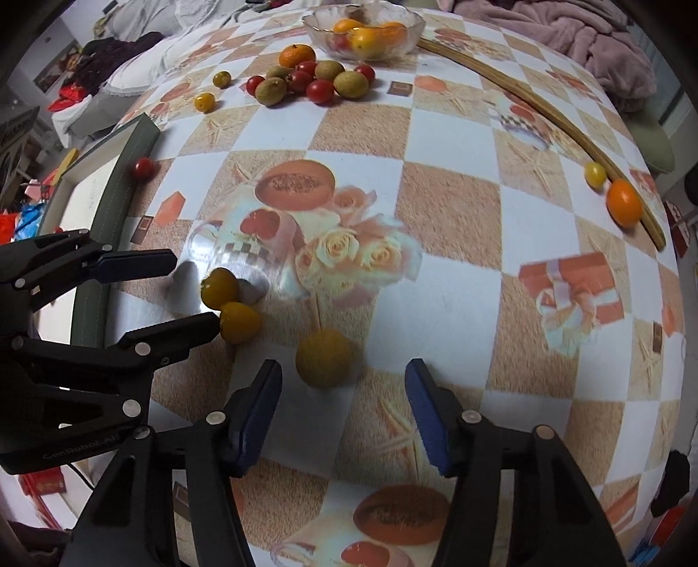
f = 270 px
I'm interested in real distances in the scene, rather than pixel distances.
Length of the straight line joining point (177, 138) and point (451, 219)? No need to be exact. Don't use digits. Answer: two hundred sixty-two millimetres
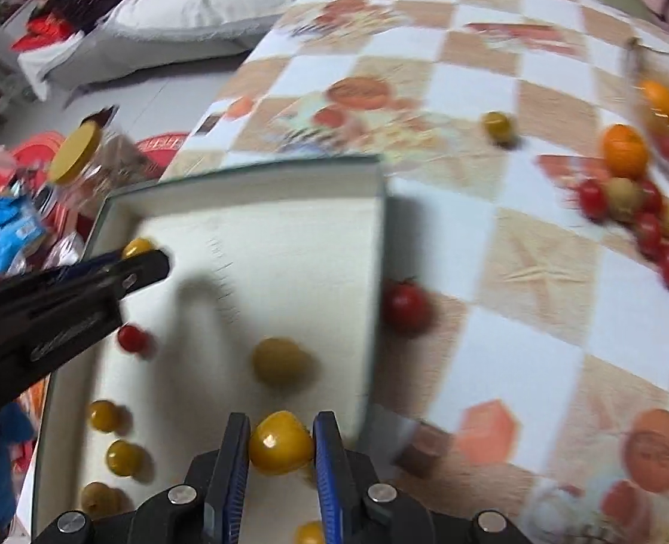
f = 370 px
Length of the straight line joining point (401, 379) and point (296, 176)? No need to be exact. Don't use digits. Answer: one hundred twenty-seven millimetres
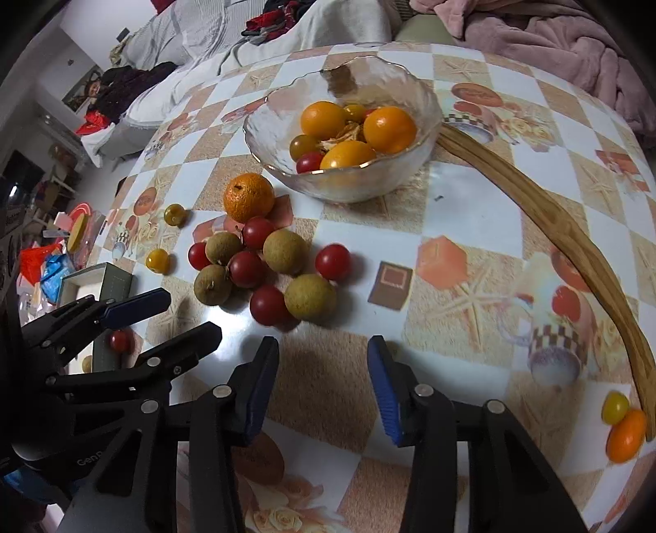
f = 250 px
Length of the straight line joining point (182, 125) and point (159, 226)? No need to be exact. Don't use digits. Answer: two hundred nine millimetres
